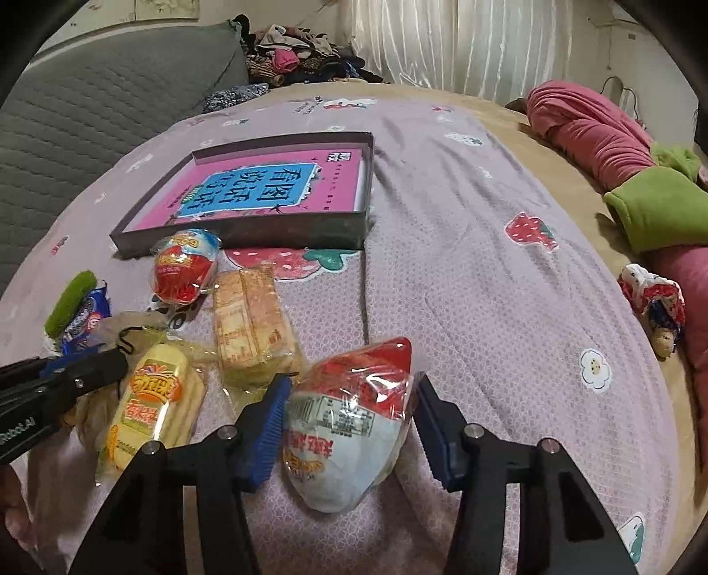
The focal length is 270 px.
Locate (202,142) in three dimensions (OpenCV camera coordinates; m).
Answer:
(-0.319, -0.360, 0.438)

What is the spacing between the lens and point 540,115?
47.3 centimetres

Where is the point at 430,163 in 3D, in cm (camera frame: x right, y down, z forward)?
(10.8, -19.9, 32.2)

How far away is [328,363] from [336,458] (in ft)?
0.124

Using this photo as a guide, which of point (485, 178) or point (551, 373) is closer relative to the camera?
point (551, 373)

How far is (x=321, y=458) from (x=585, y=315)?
8.68 inches

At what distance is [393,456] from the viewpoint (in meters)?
0.090

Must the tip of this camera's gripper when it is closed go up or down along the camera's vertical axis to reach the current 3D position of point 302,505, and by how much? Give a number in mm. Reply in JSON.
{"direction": "down", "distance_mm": 55}

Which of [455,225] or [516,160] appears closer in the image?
[455,225]

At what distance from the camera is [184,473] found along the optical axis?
0.192ft

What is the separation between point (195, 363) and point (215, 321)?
0.087 ft

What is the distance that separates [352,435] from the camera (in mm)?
82

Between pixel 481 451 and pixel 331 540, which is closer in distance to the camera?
pixel 481 451

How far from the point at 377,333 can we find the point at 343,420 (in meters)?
0.078

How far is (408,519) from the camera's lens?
9.6cm

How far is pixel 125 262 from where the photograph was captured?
0.764 ft

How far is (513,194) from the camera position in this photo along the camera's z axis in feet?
0.919

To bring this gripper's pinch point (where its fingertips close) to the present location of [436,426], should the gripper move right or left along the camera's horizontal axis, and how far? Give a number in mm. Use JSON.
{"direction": "right", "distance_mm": 27}

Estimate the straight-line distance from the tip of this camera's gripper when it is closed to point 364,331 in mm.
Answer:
41

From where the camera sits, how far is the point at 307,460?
82 mm

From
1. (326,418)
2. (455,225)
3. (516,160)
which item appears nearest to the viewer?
(326,418)

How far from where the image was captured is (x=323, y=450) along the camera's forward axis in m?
0.081

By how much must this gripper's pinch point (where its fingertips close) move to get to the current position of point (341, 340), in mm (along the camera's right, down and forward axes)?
(-7, -18, 29)

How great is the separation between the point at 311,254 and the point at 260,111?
2.139ft

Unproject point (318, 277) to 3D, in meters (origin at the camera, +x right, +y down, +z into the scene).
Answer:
(-0.024, -0.023, 0.199)

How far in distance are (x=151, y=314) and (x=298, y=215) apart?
5.75 inches

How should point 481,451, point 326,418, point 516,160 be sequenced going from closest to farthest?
point 481,451
point 326,418
point 516,160
